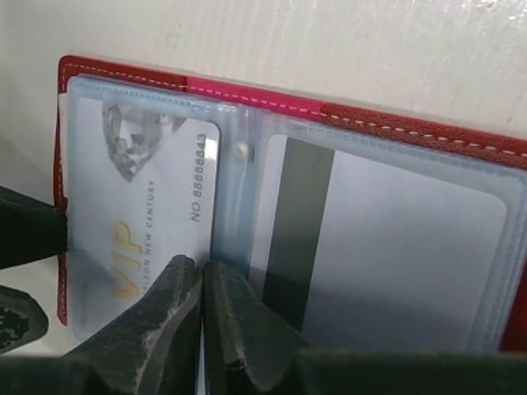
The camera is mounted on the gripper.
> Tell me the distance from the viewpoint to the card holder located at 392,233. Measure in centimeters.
11.4
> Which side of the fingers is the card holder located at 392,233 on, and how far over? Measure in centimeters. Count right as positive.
4.1
